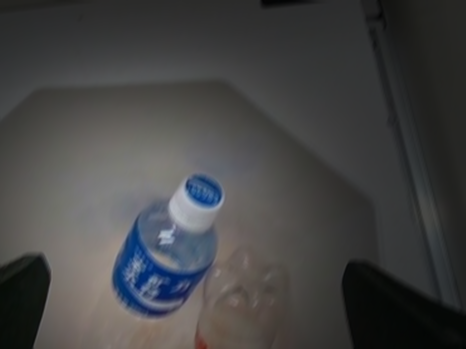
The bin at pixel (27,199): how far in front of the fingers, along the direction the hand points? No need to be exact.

Approx. 4 inches.

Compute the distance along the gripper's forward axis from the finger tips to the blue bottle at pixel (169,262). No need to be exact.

The blue bottle at pixel (169,262) is 4 inches ahead.

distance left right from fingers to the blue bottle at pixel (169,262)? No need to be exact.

1 inch left.

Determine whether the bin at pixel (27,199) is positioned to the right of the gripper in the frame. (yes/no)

no

